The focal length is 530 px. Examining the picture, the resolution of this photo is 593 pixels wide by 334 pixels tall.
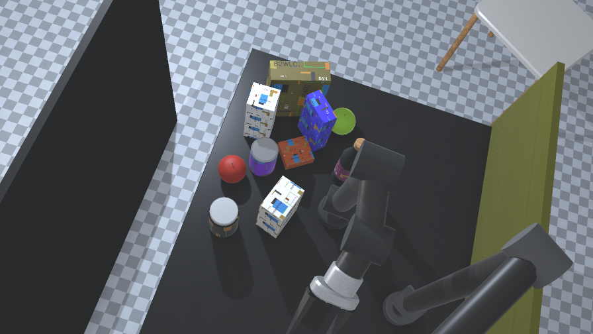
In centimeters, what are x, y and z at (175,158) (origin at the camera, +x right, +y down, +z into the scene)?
(-51.2, -3.5, 226.1)

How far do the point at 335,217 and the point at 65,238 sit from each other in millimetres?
748

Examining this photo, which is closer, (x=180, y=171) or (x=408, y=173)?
(x=408, y=173)

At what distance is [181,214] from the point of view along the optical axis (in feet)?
7.13

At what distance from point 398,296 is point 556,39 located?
1472 mm

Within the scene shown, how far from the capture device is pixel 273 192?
1315 millimetres

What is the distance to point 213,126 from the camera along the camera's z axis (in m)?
2.34

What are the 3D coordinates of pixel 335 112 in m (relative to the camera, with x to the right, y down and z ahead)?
(0.114, -0.158, 1.542)

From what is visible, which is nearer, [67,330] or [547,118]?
[547,118]

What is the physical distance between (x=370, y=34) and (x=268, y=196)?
5.200 feet

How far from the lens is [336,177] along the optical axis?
4.897ft

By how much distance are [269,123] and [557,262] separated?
865mm

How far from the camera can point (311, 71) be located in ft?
4.66

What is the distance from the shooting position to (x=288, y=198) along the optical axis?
4.310 ft

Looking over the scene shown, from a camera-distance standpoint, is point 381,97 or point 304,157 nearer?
point 304,157

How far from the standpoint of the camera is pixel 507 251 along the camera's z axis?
756mm

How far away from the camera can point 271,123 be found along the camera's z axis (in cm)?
143.5
